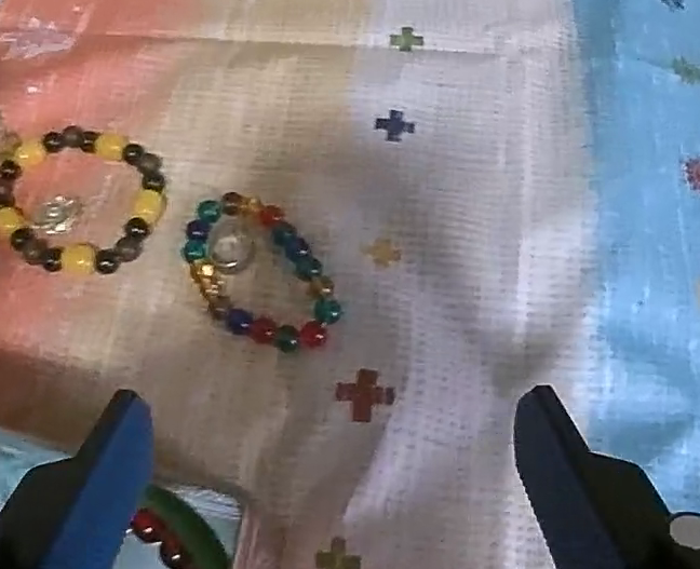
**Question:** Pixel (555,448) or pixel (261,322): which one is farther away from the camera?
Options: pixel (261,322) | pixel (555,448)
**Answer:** pixel (261,322)

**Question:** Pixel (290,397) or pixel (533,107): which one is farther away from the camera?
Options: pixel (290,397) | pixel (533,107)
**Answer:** pixel (533,107)

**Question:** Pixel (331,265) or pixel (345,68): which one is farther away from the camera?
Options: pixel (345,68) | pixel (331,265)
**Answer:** pixel (345,68)

